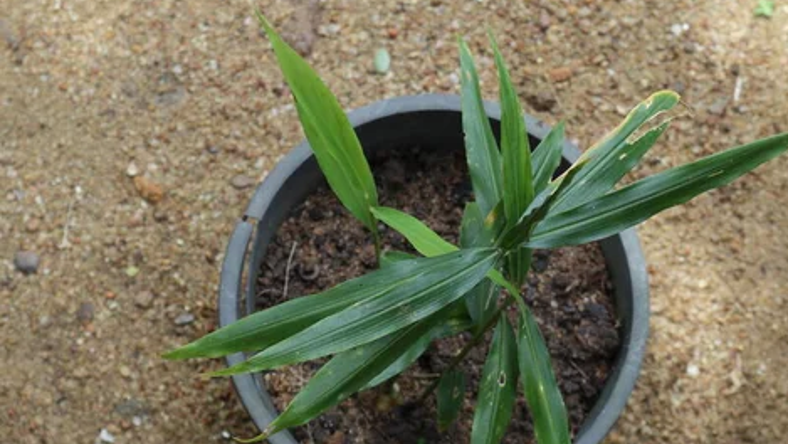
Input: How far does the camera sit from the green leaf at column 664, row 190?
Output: Roughly 79.8 centimeters.
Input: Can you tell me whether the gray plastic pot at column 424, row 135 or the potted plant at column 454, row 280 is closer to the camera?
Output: The potted plant.
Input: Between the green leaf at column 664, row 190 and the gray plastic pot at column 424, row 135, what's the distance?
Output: 27.2 centimeters
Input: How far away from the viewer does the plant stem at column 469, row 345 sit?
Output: The plant stem at column 469, row 345 sits about 90.6 centimeters away.
